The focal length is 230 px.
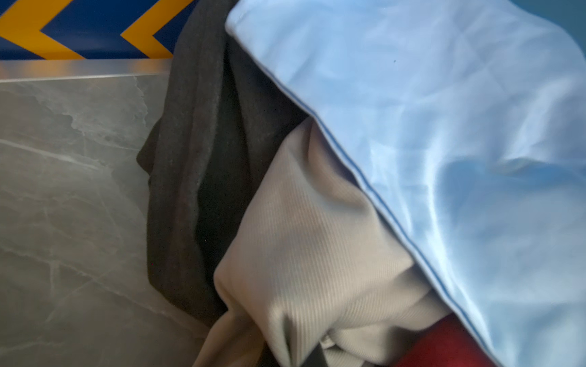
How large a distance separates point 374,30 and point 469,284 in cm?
12.0

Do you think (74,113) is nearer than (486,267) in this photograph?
No

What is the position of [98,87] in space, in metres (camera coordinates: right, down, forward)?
(-0.160, -0.074, 0.188)

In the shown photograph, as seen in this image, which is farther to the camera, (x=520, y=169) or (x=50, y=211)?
(x=50, y=211)

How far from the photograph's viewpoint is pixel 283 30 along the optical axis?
0.327ft

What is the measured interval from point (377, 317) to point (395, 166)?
2.30 inches

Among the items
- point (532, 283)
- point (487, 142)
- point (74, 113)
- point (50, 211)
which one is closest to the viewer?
point (532, 283)

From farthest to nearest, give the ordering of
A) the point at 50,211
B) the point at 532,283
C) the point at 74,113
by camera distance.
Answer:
the point at 74,113 > the point at 50,211 > the point at 532,283

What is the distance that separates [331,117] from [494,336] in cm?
9.8

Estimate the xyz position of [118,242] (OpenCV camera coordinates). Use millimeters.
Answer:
(-113, 36, 148)

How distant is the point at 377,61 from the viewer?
116 mm

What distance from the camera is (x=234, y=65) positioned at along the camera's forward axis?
115 mm

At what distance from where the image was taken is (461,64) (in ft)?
0.398

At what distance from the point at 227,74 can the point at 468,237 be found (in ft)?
0.432

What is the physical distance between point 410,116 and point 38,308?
0.214 meters

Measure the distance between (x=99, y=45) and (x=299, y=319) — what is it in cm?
28.5

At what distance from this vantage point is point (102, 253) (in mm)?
142

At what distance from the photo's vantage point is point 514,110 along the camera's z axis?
112 millimetres

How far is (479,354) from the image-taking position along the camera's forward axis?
9.5 centimetres

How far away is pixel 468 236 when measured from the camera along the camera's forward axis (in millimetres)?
97

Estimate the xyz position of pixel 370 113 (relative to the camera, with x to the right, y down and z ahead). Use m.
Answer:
(0.036, -0.030, 0.105)

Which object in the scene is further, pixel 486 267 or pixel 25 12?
pixel 25 12

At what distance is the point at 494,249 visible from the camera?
0.093 m
